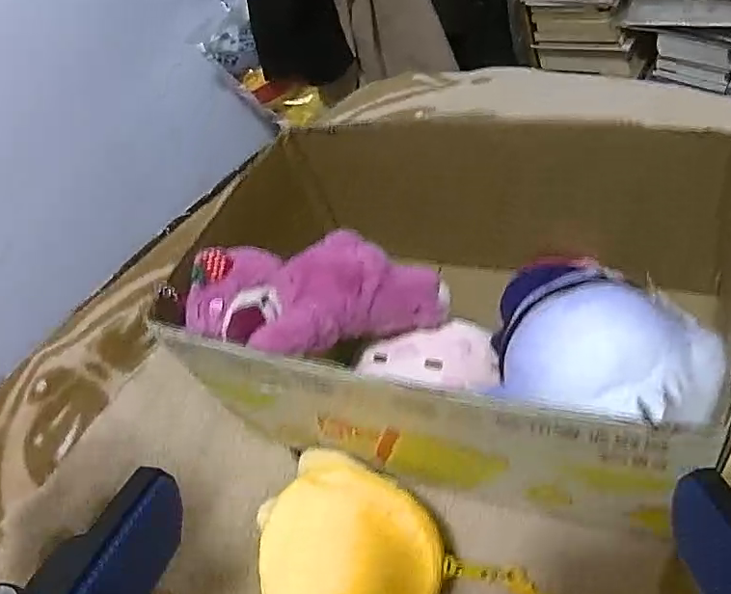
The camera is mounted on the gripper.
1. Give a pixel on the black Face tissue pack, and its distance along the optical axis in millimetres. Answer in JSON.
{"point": null, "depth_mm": null}
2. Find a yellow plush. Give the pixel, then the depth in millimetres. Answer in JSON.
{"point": [346, 576], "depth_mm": 215}
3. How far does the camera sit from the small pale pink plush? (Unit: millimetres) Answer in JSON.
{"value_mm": 264}
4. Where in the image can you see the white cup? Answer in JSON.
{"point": null}
